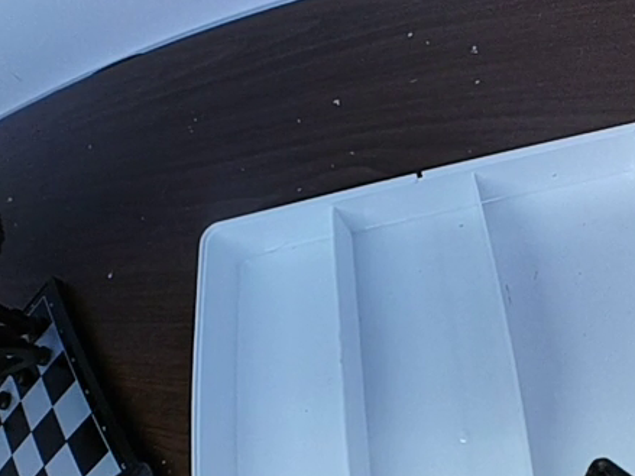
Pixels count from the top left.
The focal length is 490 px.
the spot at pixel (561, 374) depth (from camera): 22 cm.
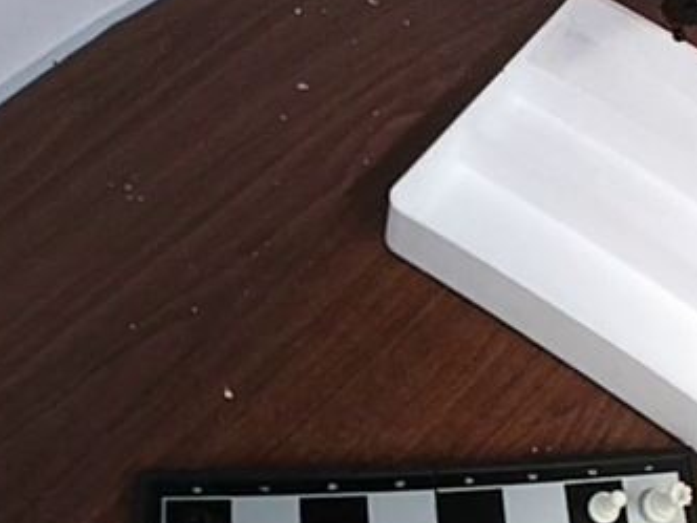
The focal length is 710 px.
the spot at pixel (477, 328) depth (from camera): 38 cm.
